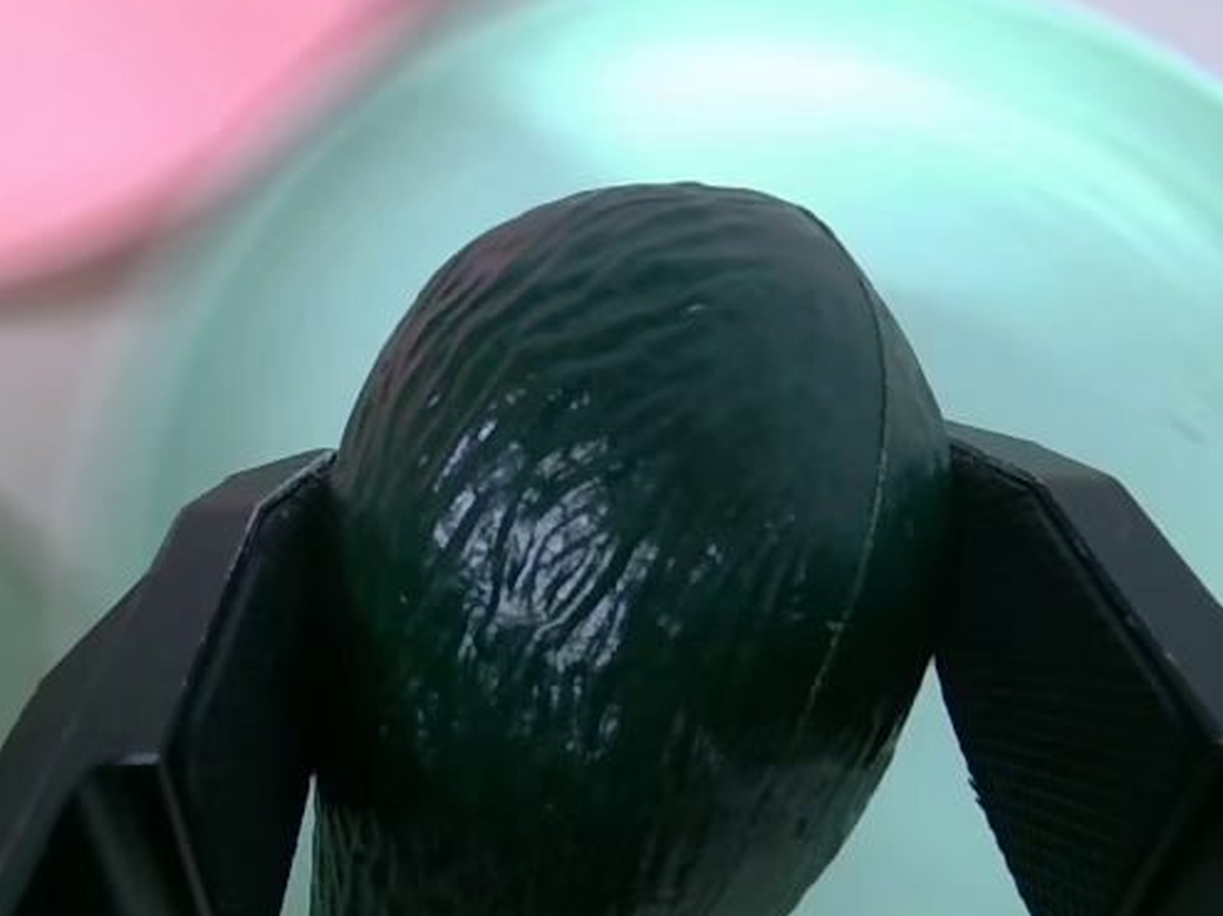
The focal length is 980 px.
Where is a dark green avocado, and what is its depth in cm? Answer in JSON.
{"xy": [644, 481], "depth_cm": 6.8}
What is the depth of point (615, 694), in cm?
6.5
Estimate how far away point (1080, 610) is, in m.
0.068
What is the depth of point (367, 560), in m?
0.075
